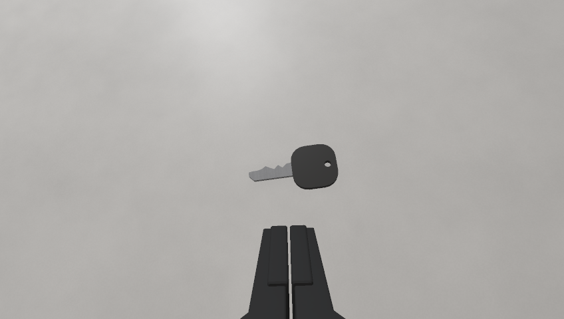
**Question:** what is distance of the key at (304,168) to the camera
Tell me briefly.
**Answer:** From the viewpoint of this photo, the key at (304,168) is 20.2 centimeters away.

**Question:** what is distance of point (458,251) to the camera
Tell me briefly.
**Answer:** From the viewpoint of this photo, point (458,251) is 17.9 centimeters away.

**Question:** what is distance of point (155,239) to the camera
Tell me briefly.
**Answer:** From the viewpoint of this photo, point (155,239) is 19.9 centimeters away.

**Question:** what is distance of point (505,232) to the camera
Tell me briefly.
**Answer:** From the viewpoint of this photo, point (505,232) is 18.0 centimeters away.

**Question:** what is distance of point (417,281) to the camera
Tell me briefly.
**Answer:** From the viewpoint of this photo, point (417,281) is 17.6 centimeters away.

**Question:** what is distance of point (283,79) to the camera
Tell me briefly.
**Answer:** From the viewpoint of this photo, point (283,79) is 23.3 centimeters away.

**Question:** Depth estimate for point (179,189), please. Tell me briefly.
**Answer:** Seen from the camera, point (179,189) lies at a depth of 20.9 centimeters.

